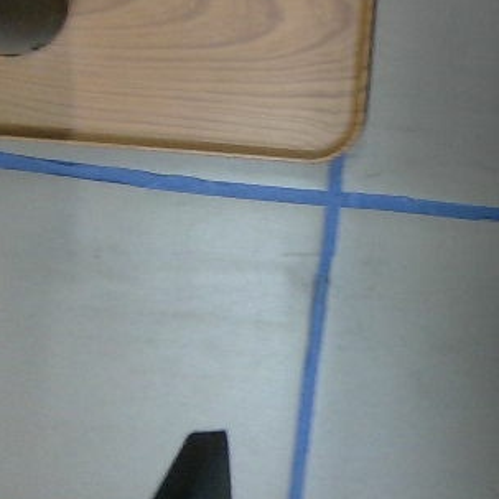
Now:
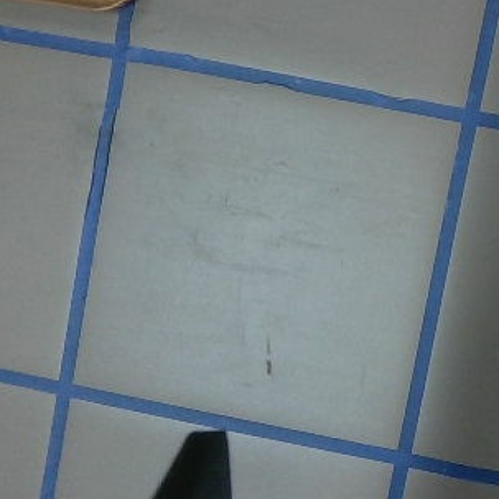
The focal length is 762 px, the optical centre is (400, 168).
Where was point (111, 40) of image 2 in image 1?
[323, 187]
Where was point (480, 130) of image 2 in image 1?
out of view
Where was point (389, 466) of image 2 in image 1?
out of view
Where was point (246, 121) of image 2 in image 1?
[467, 258]
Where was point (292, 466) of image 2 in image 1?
out of view
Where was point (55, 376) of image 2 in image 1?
out of view
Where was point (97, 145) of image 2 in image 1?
[314, 294]
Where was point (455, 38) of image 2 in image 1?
out of view
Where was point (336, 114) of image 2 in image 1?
out of view
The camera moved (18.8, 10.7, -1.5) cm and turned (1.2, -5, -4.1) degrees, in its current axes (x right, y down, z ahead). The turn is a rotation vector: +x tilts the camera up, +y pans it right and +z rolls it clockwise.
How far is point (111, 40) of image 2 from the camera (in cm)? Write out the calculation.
In image 1: (323, 187)
Lens distortion: small
With the camera's turn undone = (323, 187) rotated by (-1.2, 5, 4.1) degrees = (388, 200)
Shift in x = 388 − 111 = 277 px
Pixels from centre = 388 − 400 = -12 px
Depth = (focal length × move right − pixels from centre × move ahead) ÷ shift = (762 × 18.8 − (-12) × (-1.5)) ÷ 277 = (14325.6 − 18) ÷ 277 = 14307.6 ÷ 277 = 51.7 cm
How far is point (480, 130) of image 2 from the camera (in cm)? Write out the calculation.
In image 1: out of view, so can't triangulate
Depth ≈ 50.9 cm
